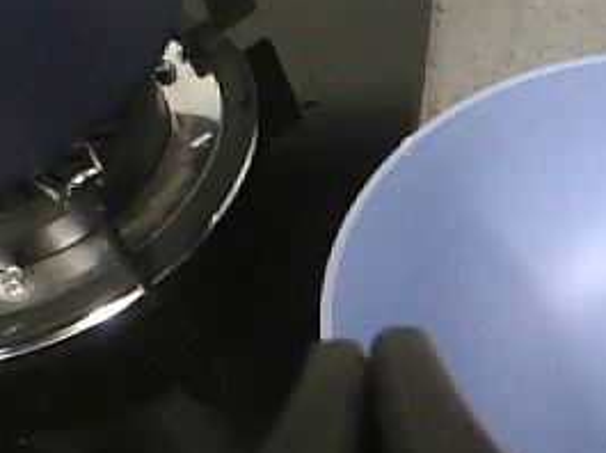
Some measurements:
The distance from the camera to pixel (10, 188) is 14 inches.
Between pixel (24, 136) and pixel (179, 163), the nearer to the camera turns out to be pixel (24, 136).
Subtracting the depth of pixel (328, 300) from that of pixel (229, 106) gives 6 inches.
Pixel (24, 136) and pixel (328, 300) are 5 inches apart.
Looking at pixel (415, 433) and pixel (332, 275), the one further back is pixel (332, 275).
